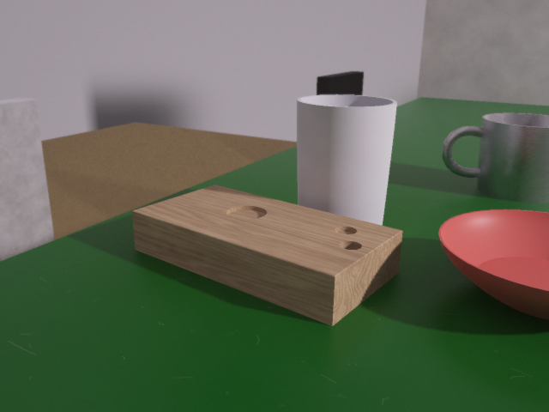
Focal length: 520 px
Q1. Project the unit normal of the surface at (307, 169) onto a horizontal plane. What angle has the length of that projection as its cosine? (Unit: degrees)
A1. 2 degrees.

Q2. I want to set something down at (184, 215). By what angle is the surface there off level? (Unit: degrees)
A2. 0 degrees.

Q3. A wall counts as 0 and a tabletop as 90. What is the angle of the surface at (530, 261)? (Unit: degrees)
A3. 89 degrees.

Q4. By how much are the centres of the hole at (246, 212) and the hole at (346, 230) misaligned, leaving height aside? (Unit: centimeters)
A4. 8 centimetres.

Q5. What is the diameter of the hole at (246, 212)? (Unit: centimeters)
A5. 3 centimetres.

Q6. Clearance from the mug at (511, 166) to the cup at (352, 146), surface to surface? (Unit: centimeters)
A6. 14 centimetres.

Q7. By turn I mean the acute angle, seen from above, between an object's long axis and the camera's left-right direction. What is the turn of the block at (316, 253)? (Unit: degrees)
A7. 37 degrees.

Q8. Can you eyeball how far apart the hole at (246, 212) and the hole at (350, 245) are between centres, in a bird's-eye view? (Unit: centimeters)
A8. 9 centimetres.

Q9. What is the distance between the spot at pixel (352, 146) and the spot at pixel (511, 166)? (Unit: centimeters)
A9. 22 centimetres.

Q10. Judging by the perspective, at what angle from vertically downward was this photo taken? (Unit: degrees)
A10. 71 degrees.

